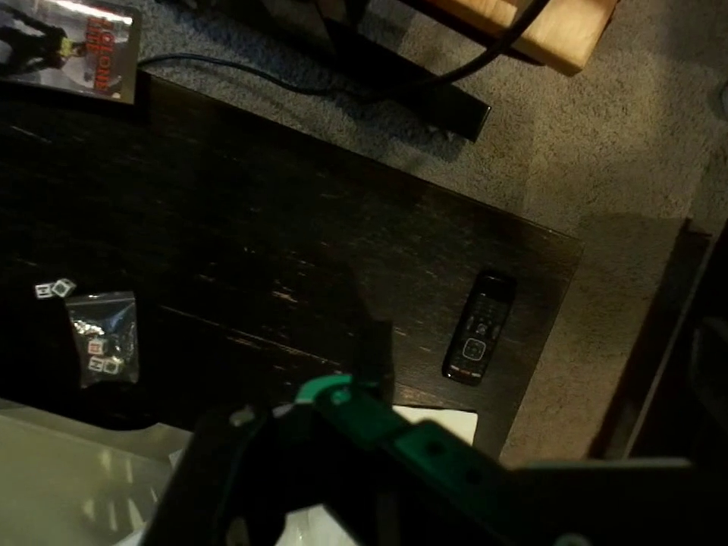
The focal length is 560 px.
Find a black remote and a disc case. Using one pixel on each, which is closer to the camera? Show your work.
Black remote: pixel (481, 327), depth: about 75.1 cm
Disc case: pixel (50, 49), depth: about 62.7 cm
Compare the depths: 62.7 < 75.1
Closer to the camera: disc case
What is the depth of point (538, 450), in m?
1.21
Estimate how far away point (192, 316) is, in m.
0.72
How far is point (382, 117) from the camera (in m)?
1.09
